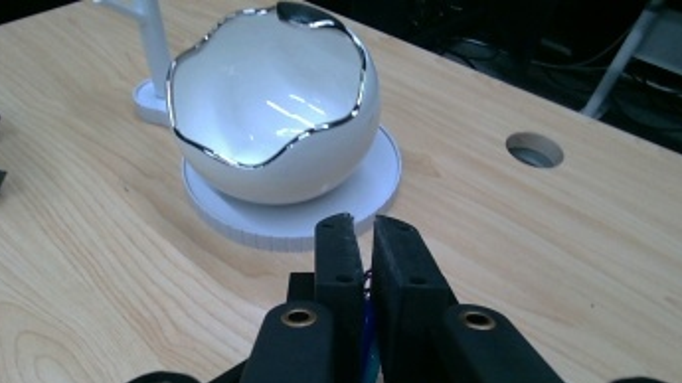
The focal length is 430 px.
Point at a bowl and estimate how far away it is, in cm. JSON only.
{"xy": [273, 93], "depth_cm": 32.1}
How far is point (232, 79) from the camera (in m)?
0.31
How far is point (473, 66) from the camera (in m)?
1.70
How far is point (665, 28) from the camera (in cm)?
123.3
